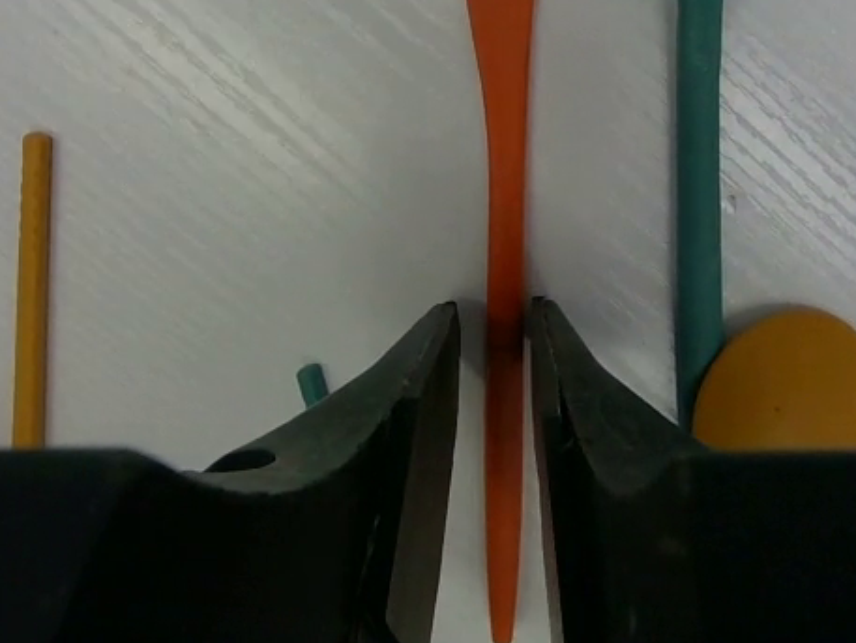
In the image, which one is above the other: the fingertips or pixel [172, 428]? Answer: the fingertips
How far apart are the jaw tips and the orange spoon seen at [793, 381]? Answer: around 0.059 m
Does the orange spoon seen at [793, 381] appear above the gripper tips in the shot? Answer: no
